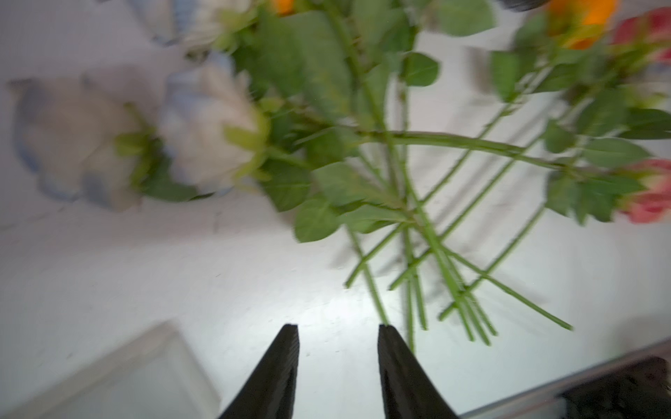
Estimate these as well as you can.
1. To get the orange rose at column 578, row 18 over to the white rose at column 213, row 128, would it have to go right or left in the image? Format: JSON
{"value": "left"}
2. Is the white rose at column 213, row 128 less than 3 centimetres wide? Format: JSON
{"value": false}
3. To get to the white rose at column 213, row 128, which way along the depth axis does the orange rose at column 578, row 18 move, closer to the camera or farther from it? Format: JSON
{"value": "closer"}
